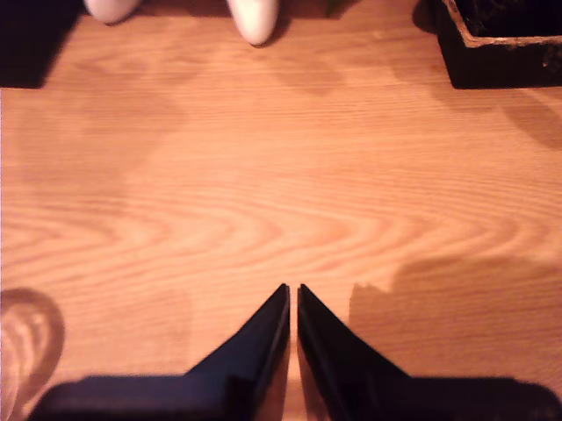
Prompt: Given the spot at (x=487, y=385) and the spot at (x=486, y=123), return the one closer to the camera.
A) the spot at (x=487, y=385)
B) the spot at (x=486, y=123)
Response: A) the spot at (x=487, y=385)

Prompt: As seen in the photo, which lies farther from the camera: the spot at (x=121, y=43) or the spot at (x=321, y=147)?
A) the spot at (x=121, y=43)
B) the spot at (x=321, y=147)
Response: A) the spot at (x=121, y=43)

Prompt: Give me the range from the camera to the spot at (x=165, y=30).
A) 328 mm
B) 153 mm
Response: A) 328 mm

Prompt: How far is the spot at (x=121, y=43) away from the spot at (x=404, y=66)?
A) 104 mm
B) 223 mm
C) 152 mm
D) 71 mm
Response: B) 223 mm

